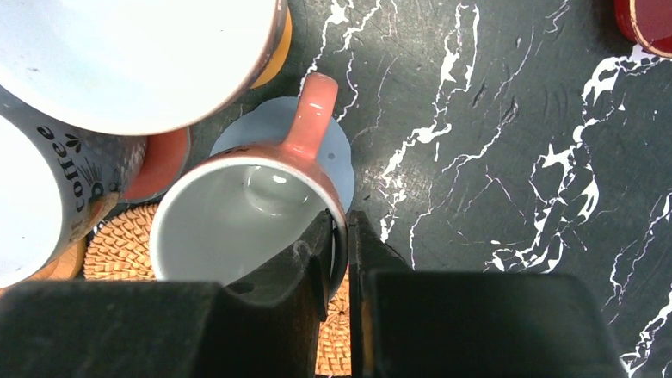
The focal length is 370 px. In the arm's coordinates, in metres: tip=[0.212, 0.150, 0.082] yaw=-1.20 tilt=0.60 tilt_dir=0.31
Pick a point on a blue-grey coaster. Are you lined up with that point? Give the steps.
Blue-grey coaster: pixel (261, 126)
Spot straight below the gripper: (339, 173)
Gap right in the image ≈ -0.042 m
Gap up in the image ≈ 0.028 m
Image right, in the arm's axes = (cos(yaw), sin(yaw)) = (cos(-1.20), sin(-1.20)) = (0.362, -0.932)
Image up, in the arm's axes = (-sin(yaw), cos(yaw)) = (0.932, 0.362)
Move = gap right * image right + gap up * image up = -0.042 * (0.362, -0.932) + 0.028 * (0.932, 0.362) = (0.011, 0.049) m
New position = tip + move = (0.212, 0.150) + (0.011, 0.049) = (0.223, 0.199) m
Length of the move = sqrt(0.011^2 + 0.049^2) = 0.050 m
Lined up (within 0.02 m)? 0.050 >= 0.02, so no
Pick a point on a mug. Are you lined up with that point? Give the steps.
Mug: pixel (241, 206)
Spot straight below the gripper: (339, 173)
Gap right in the image ≈ -0.045 m
Gap up in the image ≈ -0.004 m
Image right, in the arm's axes = (cos(yaw), sin(yaw)) = (cos(-1.20), sin(-1.20)) = (0.362, -0.932)
Image up, in the arm's axes = (-sin(yaw), cos(yaw)) = (0.932, 0.362)
Move = gap right * image right + gap up * image up = -0.045 * (0.362, -0.932) + (-0.004) * (0.932, 0.362) = (-0.020, 0.040) m
New position = tip + move = (0.212, 0.150) + (-0.020, 0.040) = (0.192, 0.190) m
Length of the move = sqrt((-0.020)^2 + 0.040^2) = 0.045 m
Lined up (within 0.02 m)? 0.045 >= 0.02, so no
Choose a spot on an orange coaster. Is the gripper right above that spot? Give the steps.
Orange coaster: pixel (61, 270)
Spot straight below the gripper: (339, 173)
Gap right in the image ≈ -0.164 m
Gap up in the image ≈ -0.054 m
Image right, in the arm's axes = (cos(yaw), sin(yaw)) = (cos(-1.20), sin(-1.20)) = (0.362, -0.932)
Image up, in the arm's axes = (-sin(yaw), cos(yaw)) = (0.932, 0.362)
Move = gap right * image right + gap up * image up = -0.164 * (0.362, -0.932) + (-0.054) * (0.932, 0.362) = (-0.110, 0.133) m
New position = tip + move = (0.212, 0.150) + (-0.110, 0.133) = (0.102, 0.283) m
Length of the move = sqrt((-0.110)^2 + 0.133^2) = 0.173 m
Lined up (within 0.02 m)? 0.173 >= 0.02, so no
